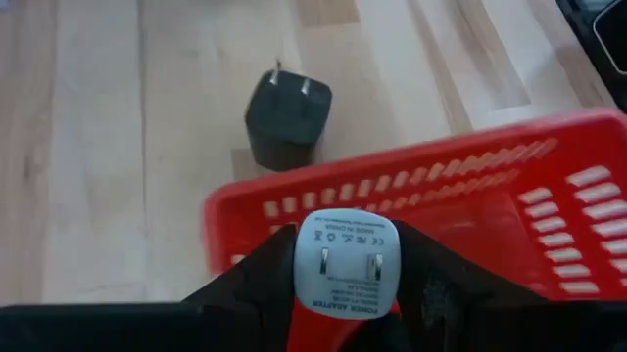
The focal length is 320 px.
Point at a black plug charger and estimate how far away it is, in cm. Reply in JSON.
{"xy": [290, 102], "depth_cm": 13.0}
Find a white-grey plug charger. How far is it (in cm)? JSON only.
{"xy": [347, 252], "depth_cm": 8.8}
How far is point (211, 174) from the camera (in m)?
0.16
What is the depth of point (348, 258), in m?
0.09
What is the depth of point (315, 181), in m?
0.10
